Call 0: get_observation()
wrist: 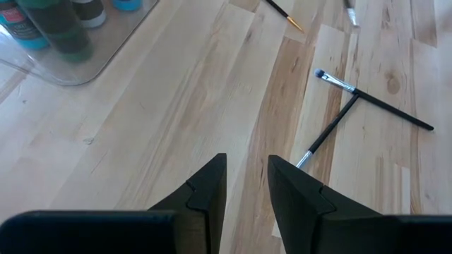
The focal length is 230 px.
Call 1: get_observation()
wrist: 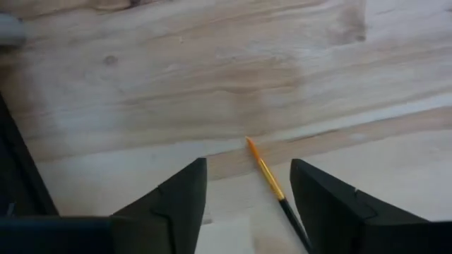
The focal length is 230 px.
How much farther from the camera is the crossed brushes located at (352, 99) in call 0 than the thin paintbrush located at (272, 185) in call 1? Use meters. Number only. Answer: 0.13
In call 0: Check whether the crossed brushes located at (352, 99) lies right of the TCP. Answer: yes
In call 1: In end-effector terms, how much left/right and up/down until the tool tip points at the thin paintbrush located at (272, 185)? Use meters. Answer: right: 0.02, then down: 0.02
